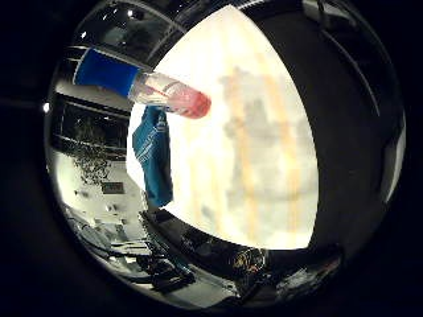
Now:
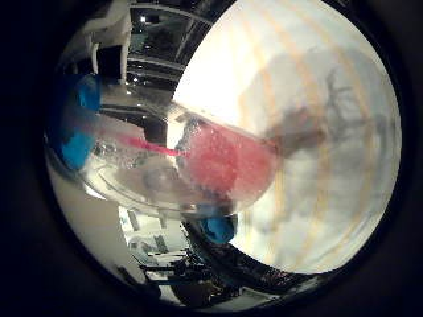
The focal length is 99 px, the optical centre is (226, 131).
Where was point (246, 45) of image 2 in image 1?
[190, 60]
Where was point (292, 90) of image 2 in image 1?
[200, 85]
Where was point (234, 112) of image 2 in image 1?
hidden
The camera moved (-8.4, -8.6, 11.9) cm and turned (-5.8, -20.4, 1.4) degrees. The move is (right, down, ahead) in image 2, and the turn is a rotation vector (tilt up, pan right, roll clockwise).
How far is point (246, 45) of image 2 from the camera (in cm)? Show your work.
Match in image 1: (190, 60)
Lens distortion: too large to triangulate
Depth ≈ 20.5 cm
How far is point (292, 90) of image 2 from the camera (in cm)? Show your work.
Match in image 1: (200, 85)
Lens distortion: too large to triangulate
Depth ≈ 12.4 cm
